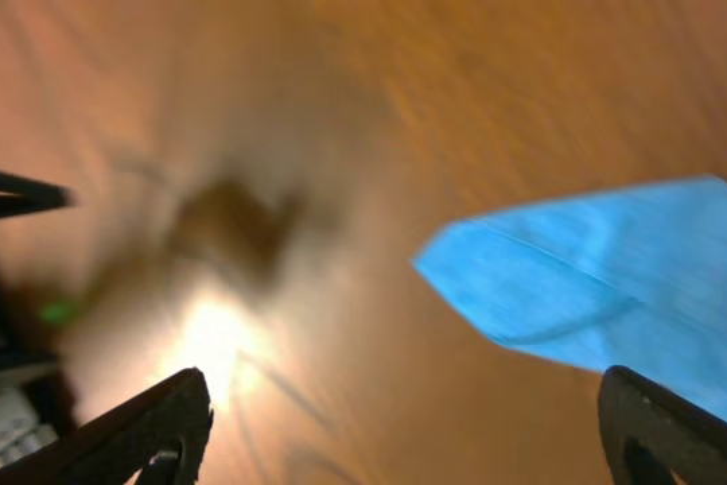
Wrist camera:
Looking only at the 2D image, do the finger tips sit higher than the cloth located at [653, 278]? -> no
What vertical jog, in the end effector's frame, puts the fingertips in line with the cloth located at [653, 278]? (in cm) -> down by 9.0 cm
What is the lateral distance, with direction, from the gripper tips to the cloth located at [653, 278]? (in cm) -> right by 19.1 cm
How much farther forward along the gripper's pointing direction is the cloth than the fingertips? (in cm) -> 21.5 cm
